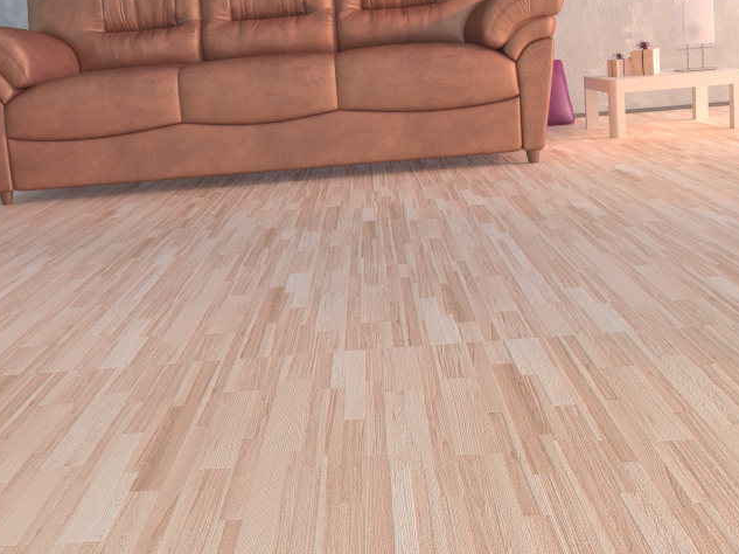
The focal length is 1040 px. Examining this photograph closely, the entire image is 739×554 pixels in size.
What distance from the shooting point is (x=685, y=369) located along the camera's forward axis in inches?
56.6

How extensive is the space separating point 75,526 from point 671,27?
190 inches

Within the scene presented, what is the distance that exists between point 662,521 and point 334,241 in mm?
1604

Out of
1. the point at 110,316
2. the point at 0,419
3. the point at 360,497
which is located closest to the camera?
the point at 360,497

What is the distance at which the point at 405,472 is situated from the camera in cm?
117

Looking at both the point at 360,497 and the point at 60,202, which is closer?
the point at 360,497

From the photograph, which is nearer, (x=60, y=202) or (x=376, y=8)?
(x=60, y=202)

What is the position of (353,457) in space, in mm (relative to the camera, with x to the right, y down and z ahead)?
(-20, 210, 1221)

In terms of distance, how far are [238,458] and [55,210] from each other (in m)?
2.45

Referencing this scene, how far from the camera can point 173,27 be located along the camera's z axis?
13.9 feet

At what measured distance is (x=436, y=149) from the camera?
12.0 feet

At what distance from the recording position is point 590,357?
4.99ft

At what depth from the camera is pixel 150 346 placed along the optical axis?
1.75 m

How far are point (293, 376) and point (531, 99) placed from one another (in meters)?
2.34

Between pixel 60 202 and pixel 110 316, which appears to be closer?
pixel 110 316

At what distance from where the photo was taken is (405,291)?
1.99m

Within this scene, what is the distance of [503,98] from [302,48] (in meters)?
0.96

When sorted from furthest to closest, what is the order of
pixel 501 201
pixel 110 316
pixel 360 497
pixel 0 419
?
1. pixel 501 201
2. pixel 110 316
3. pixel 0 419
4. pixel 360 497

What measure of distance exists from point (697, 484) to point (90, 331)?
1156 millimetres

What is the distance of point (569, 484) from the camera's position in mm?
1112

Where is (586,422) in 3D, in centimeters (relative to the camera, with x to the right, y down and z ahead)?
(26, 17, 128)

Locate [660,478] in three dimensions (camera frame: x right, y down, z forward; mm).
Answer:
(303, 210, 1111)

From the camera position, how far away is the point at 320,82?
3.60 m
